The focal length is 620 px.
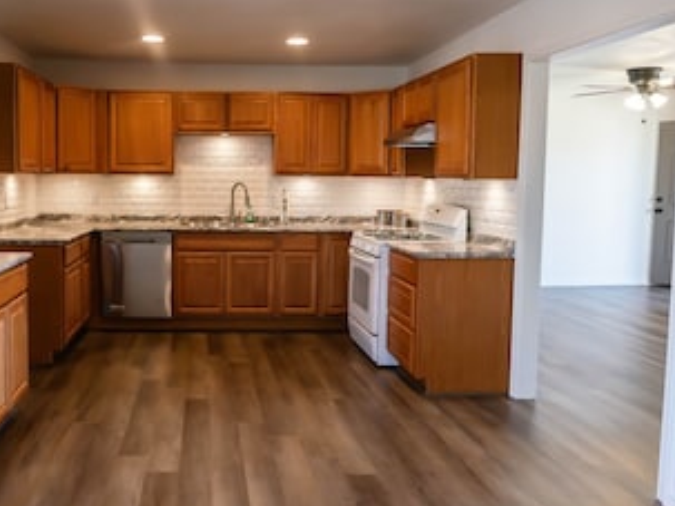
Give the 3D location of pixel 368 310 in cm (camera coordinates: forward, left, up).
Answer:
(478, -20, -42)

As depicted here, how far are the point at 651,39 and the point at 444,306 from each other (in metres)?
2.61

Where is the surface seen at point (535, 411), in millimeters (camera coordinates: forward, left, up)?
(3966, -1119, -917)

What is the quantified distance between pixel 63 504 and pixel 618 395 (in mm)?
3400

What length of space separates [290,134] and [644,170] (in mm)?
4688

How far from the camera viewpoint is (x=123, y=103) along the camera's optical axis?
17.3 feet

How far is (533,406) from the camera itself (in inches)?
159

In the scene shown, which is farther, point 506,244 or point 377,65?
point 377,65

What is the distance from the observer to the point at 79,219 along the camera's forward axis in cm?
552

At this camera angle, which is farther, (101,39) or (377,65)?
(377,65)

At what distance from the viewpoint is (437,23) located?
14.4 ft

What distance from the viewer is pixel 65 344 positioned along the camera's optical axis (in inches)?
170

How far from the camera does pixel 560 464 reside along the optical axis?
3.26 m

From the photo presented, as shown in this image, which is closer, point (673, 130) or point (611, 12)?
point (611, 12)

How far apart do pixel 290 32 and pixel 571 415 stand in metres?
3.08

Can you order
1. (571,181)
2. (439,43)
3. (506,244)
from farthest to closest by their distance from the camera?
(571,181)
(439,43)
(506,244)

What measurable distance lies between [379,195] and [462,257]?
2262mm

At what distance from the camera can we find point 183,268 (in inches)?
206

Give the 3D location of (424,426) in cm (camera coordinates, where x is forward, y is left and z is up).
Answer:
(361, -44, -95)

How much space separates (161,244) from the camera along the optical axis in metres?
5.11

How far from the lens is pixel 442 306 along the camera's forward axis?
406 centimetres

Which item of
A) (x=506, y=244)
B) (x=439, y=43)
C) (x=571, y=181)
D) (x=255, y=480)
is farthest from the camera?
(x=571, y=181)

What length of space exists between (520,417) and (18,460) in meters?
2.73
